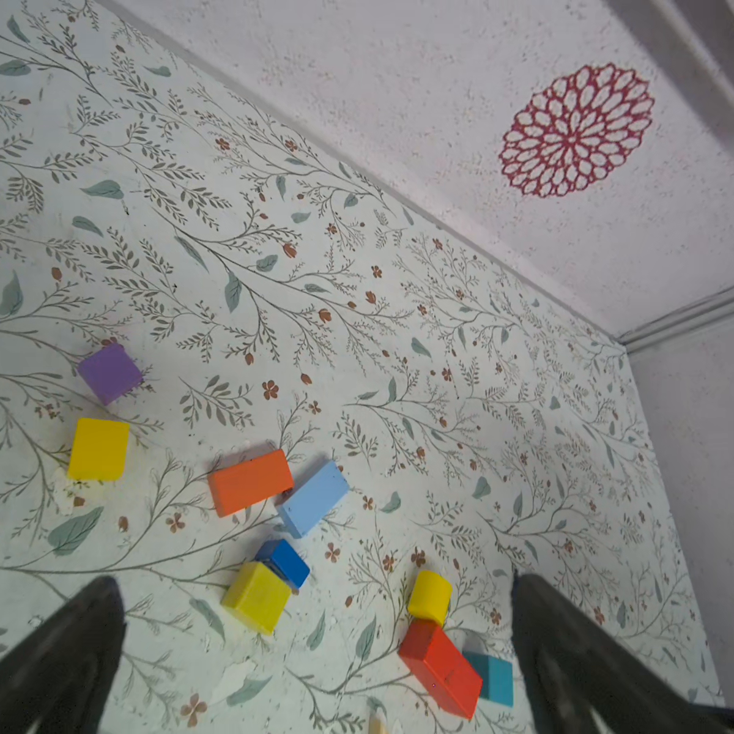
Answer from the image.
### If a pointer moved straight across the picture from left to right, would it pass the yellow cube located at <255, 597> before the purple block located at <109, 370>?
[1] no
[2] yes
[1] no

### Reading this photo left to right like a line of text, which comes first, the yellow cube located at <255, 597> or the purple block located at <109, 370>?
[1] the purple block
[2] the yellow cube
[1] the purple block

